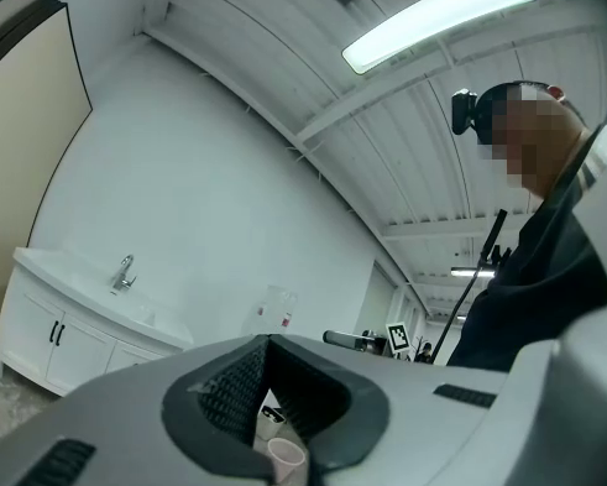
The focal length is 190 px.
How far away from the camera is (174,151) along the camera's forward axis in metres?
1.186

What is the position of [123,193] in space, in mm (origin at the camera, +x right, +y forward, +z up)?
(-1259, 927, 369)

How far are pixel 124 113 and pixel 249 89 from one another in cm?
113.5

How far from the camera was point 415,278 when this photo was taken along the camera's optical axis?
4.031 m

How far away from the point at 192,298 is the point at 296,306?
1.082 meters

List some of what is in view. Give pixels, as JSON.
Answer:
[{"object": "pink cup", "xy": [283, 458]}, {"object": "vanity", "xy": [57, 336]}]

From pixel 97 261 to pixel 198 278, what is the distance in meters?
0.768

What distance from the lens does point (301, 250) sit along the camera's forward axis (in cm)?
203.0

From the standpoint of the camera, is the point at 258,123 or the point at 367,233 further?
the point at 367,233

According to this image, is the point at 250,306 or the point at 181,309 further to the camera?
the point at 250,306

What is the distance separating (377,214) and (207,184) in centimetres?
240.0

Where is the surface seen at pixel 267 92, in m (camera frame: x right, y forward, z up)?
(-0.299, 1.551, 1.517)

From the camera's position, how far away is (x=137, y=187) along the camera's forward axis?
1.001 metres

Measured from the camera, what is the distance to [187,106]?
48.79 inches

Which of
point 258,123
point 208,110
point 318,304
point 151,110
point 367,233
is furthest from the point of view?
point 367,233

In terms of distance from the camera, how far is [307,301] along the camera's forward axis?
81.27 inches

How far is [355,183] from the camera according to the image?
2406 mm

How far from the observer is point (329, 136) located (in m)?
1.901
